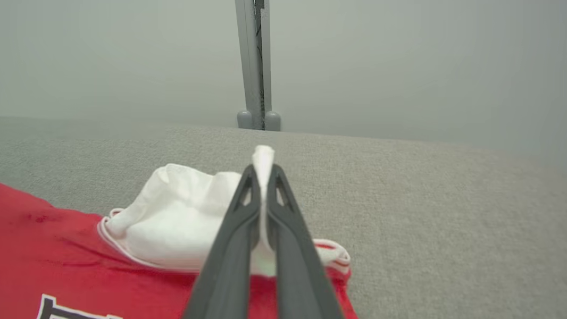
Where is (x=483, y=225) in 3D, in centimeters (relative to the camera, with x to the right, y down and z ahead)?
(16.8, 5.6, 22.6)

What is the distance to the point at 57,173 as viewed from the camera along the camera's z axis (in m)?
0.27

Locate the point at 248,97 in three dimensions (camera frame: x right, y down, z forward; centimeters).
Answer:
(-8.4, -14.9, 61.8)

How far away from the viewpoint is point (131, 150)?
1.006 feet

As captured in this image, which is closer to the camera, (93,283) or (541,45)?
(93,283)

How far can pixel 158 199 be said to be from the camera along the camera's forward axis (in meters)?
0.13

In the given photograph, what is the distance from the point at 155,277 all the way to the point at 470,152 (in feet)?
1.17

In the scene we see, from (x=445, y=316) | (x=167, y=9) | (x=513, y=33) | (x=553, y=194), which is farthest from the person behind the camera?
(x=167, y=9)

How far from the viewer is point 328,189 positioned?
0.25 metres

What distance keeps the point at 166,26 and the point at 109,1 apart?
136 millimetres

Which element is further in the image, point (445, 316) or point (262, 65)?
point (262, 65)

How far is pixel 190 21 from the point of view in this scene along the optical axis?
0.53m

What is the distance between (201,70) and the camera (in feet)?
1.93

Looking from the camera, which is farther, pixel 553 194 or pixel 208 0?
pixel 208 0

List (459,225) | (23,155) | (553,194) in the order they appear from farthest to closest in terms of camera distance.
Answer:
(23,155), (553,194), (459,225)

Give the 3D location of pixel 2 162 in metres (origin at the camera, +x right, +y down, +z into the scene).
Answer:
(-0.344, 0.004, 0.284)

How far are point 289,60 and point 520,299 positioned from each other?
0.50 metres

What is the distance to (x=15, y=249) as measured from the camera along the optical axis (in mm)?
181

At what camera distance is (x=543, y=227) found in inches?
8.94

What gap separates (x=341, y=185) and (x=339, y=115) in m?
0.38

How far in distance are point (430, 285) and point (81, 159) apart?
1.197 ft

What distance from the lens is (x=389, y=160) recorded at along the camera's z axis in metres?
0.30

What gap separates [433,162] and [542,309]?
0.16 metres
